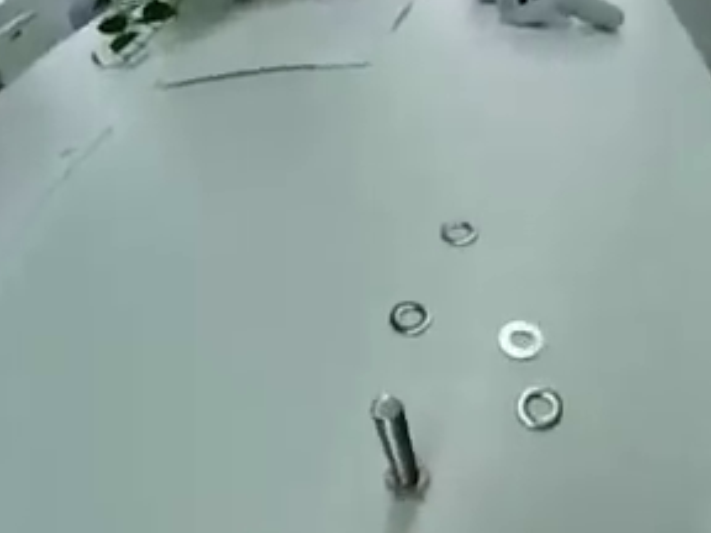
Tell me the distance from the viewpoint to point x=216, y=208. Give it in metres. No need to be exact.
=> Its depth is about 0.35 m.
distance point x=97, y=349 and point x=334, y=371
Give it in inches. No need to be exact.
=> I get 6 in.
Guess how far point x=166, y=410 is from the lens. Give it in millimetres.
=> Roughly 238 mm.
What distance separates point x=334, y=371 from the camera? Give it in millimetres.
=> 235 mm.
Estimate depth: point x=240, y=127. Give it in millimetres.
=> The depth is 425 mm.
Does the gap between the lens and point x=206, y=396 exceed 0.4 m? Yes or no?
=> no
